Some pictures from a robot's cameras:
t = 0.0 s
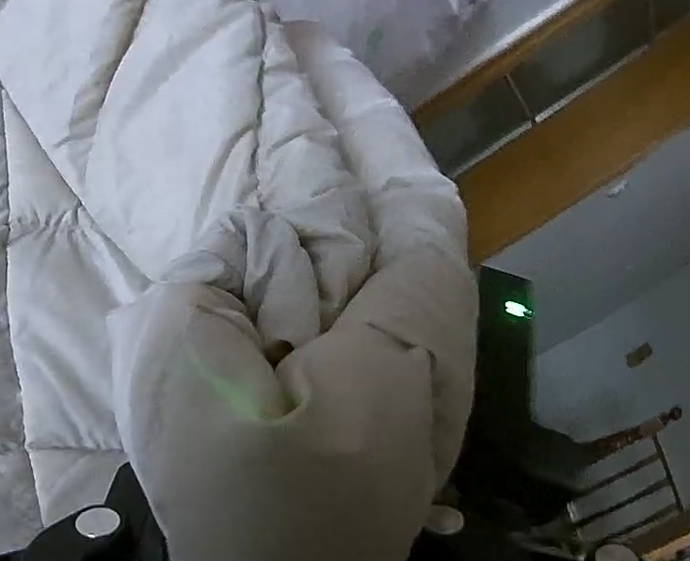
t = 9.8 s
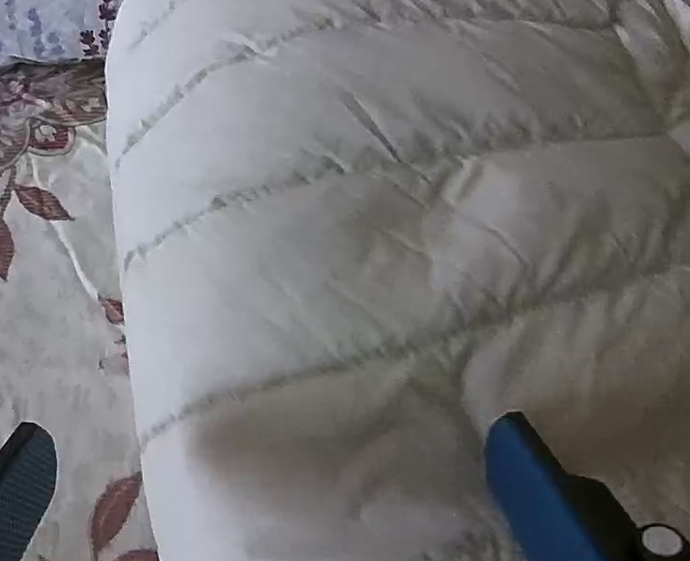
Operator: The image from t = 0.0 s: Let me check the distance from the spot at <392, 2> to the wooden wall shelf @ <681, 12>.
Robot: 1596 millimeters
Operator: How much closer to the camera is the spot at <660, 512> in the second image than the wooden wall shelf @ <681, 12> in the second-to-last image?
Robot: 1378 millimeters
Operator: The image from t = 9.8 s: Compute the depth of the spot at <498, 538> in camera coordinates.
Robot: 114 millimeters
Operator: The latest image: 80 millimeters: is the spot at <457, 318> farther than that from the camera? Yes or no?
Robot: yes
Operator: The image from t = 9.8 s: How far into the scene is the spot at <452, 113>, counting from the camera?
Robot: 153 millimeters
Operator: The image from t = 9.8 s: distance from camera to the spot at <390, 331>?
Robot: 131 millimeters
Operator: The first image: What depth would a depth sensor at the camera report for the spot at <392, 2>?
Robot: 467 millimeters
